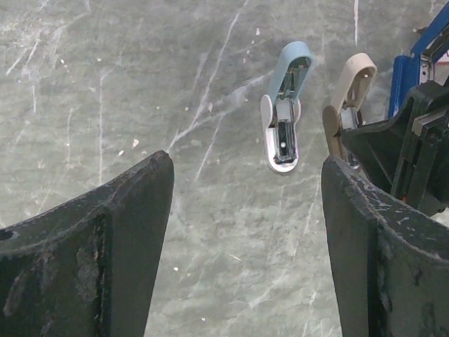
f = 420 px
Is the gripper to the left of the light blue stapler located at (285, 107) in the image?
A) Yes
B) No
A

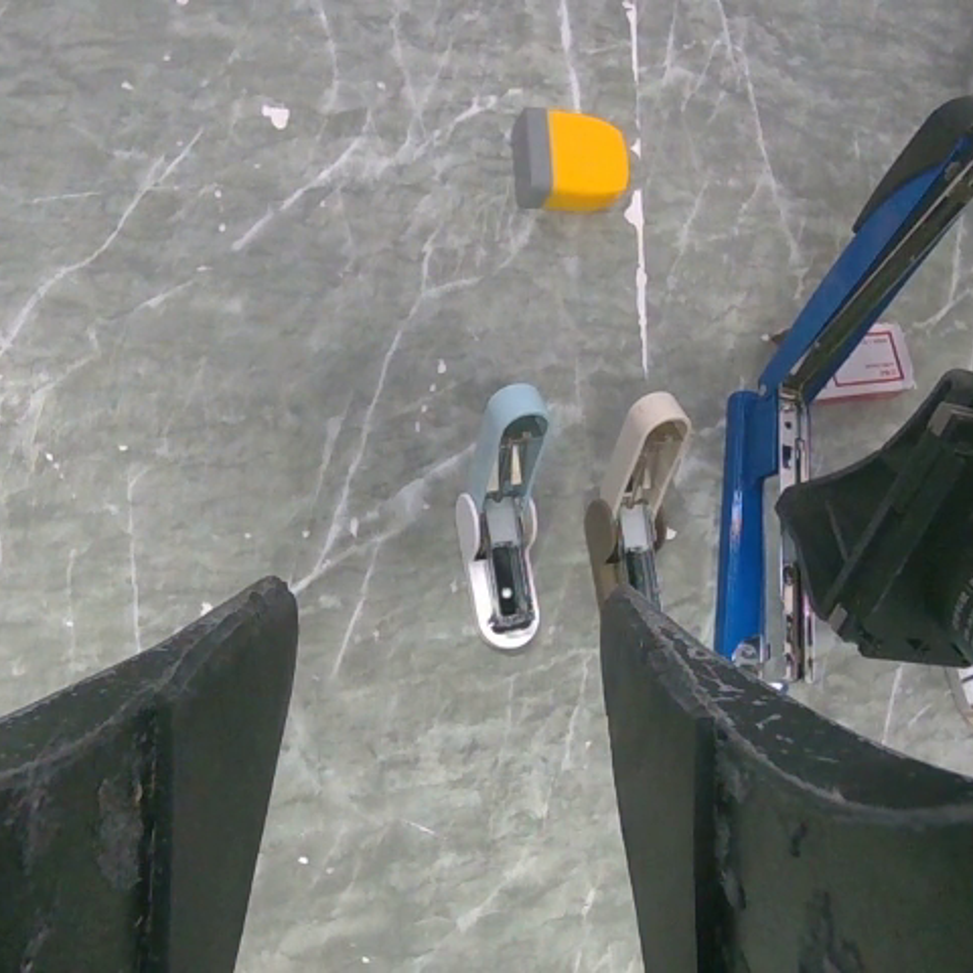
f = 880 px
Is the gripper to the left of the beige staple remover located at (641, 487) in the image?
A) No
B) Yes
B

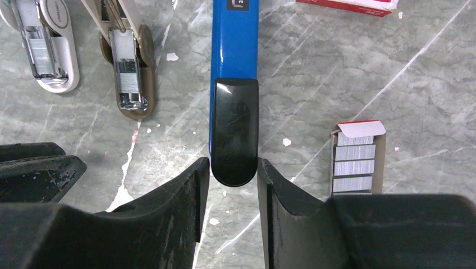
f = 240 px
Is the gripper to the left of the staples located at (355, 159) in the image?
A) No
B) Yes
B

